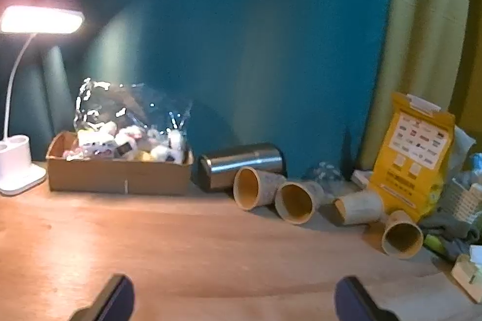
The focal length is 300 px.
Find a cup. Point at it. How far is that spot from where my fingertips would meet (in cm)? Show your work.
Where the fingertips would meet: at (231, 280), depth ≈ 13.1 cm
Cup: at (253, 187), depth ≈ 52.8 cm
Forward = object depth - fingertip depth = 52.8 - 13.1 = 39.7 cm
Right of the fingertips ≈ 3.8 cm
Down from the fingertips ≈ -6.2 cm
Straight-line distance = sqrt(forward^2 + right^2 + down^2) = sqrt(39.7^2 + 3.8^2 + (-6.2)^2) = 40.4 cm
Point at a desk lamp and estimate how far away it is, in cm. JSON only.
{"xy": [14, 173], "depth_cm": 43.8}
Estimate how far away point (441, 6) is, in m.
0.46
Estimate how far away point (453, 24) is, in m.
0.49
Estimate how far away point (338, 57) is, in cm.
56.2
